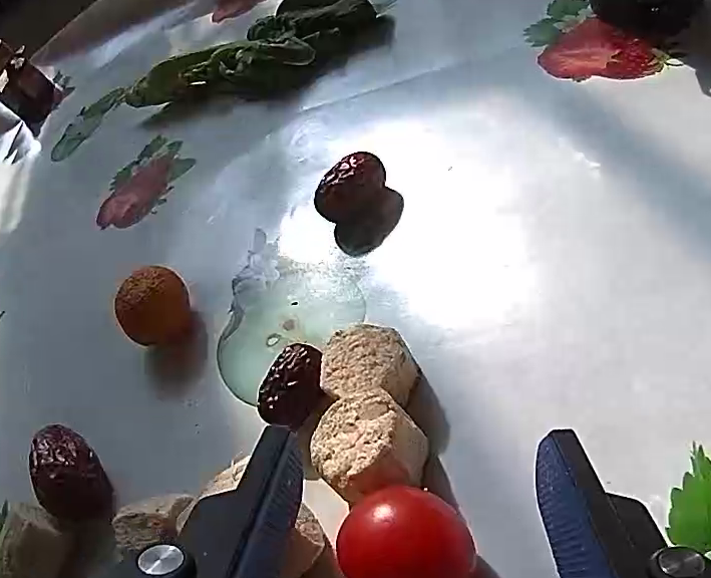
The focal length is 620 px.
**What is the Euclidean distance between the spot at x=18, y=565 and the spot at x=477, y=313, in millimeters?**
Close to 180 mm.

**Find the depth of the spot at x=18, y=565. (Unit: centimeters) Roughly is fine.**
The spot at x=18, y=565 sits about 18 cm away.

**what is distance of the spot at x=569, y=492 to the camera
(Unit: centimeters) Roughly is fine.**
Its depth is about 9 cm.

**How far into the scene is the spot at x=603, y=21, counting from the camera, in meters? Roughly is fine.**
Around 0.26 m.

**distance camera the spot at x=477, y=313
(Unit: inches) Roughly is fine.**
7 in from the camera.

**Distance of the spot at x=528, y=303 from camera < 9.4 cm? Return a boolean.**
false

